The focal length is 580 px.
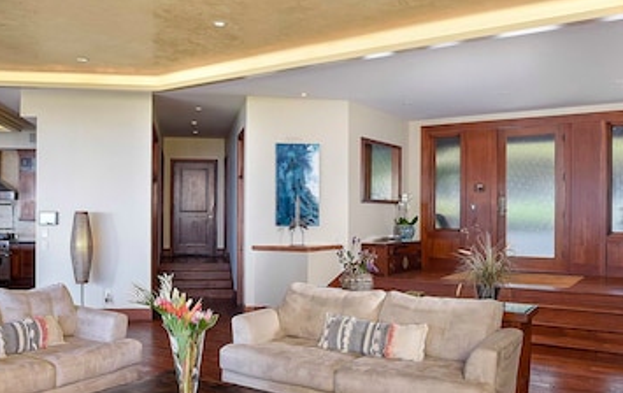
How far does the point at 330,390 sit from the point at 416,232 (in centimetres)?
657

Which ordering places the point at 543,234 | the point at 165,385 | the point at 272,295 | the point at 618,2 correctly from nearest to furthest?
1. the point at 165,385
2. the point at 618,2
3. the point at 272,295
4. the point at 543,234

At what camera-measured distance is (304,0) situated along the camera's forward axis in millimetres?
4791

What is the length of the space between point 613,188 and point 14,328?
8296mm

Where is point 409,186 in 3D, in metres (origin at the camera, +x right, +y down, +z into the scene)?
(1.63, -0.14, 10.01)

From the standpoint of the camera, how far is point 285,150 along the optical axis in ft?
26.2

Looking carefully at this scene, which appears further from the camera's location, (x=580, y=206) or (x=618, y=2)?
(x=580, y=206)

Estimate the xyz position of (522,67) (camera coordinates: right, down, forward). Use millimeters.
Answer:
(2213, -1346, 6539)

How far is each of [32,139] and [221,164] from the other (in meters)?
3.72

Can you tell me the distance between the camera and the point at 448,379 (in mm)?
3343

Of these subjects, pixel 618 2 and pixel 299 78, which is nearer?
pixel 618 2

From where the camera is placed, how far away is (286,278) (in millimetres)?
7679

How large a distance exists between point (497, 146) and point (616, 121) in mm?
1622

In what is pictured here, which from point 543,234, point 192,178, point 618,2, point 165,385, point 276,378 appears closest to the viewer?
point 165,385

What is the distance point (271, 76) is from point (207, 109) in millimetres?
2392

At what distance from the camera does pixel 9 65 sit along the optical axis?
6447 mm

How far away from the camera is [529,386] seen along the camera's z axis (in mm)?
4624

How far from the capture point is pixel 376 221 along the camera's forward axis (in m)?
8.91

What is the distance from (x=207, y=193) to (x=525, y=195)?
20.1 feet

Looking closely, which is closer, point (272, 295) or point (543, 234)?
point (272, 295)

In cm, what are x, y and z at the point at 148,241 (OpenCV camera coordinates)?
(-214, 59, 737)

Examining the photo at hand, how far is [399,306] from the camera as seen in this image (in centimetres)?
414

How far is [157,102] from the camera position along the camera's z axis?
799cm
